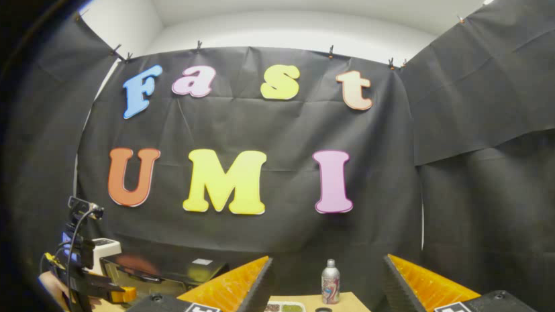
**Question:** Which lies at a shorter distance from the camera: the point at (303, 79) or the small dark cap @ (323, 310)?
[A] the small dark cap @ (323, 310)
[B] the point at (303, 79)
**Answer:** A

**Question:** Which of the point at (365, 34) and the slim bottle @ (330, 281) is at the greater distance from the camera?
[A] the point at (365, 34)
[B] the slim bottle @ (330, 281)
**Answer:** A

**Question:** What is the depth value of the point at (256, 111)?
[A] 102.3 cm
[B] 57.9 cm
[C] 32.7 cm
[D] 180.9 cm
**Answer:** A

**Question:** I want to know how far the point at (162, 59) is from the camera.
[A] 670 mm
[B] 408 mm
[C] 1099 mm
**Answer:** C

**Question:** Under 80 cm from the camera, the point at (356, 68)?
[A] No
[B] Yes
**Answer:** A

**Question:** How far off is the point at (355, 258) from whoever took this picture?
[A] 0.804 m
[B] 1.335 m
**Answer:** A

